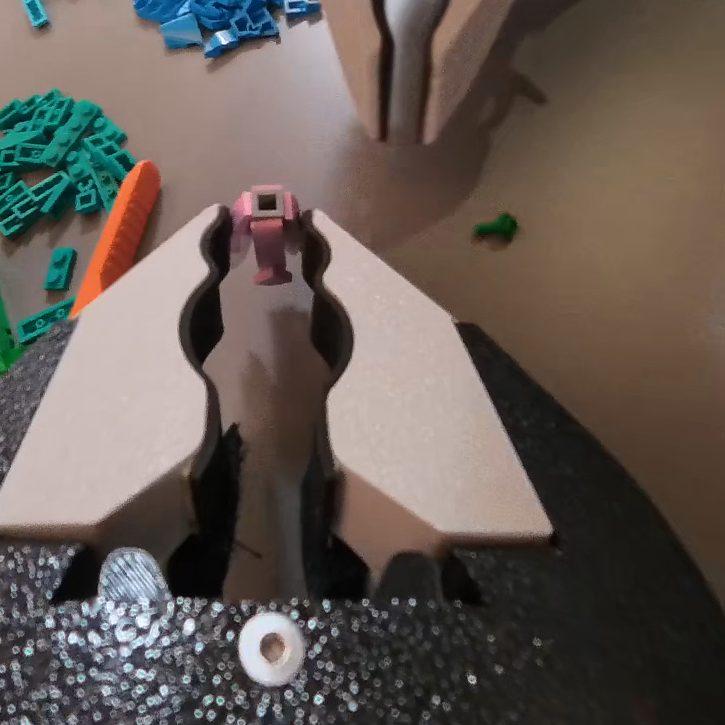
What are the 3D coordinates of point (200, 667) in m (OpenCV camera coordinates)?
(-0.015, 0.026, 0.052)

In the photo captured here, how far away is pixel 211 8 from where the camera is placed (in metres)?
0.199

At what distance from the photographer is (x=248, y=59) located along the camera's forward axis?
199mm

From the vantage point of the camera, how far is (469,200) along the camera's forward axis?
0.172 meters

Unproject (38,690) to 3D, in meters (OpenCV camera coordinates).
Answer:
(-0.028, 0.027, 0.048)

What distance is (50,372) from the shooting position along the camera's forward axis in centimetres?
7.8

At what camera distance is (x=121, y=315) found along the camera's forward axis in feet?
0.295

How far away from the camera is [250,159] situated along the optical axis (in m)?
0.185

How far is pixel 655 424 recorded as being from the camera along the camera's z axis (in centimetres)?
15.0

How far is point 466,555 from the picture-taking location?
2.71 inches

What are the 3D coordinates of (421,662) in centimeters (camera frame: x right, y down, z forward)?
(0.4, 2.6, 5.6)

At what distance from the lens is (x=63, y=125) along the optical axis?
0.634 ft
